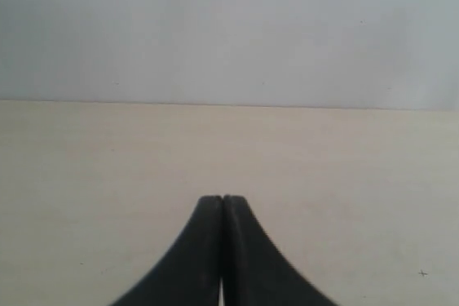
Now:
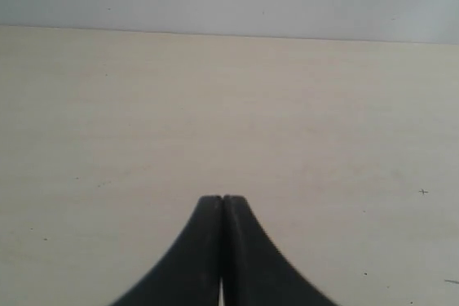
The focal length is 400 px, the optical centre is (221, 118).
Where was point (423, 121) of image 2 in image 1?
[420, 195]
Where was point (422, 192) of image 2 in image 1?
[421, 273]
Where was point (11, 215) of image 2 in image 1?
[15, 305]
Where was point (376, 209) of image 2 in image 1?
[376, 293]
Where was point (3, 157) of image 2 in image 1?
[10, 242]
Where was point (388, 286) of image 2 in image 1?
out of view
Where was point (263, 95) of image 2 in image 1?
[263, 169]
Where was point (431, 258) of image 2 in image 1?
out of view
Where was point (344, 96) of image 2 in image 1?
[342, 169]
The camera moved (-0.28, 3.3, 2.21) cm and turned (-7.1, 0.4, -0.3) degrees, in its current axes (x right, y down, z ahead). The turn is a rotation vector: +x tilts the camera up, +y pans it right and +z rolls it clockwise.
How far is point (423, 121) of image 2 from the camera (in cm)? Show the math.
Match in image 1: (420, 195)
Lens distortion: small
With the camera's turn undone = (420, 195) rotated by (7.1, -0.4, 0.3) degrees = (413, 145)
Parallax in y = 145 - 121 = 24 px
Pixels from centre = 145 - 118 = 27 px
Depth = (focal length * move down - pixels from centre * move ahead) / parallax = (400 * 3.3 - 27 * 2.21) / 24 = (1320 - 59.67) / 24 = 1260.33 / 24 = 52.5 cm
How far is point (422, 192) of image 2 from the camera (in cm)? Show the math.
Match in image 1: (421, 273)
Lens distortion: small
With the camera's turn undone = (421, 273) rotated by (7.1, -0.4, 0.3) degrees = (409, 219)
Parallax in y = 219 - 192 = 27 px
Pixels from centre = 219 - 118 = 101 px
Depth = (focal length * move down - pixels from centre * move ahead) / parallax = (400 * 3.3 - 101 * 2.21) / 27 = (1320 - 223.21) / 27 = 1096.79 / 27 = 40.6 cm
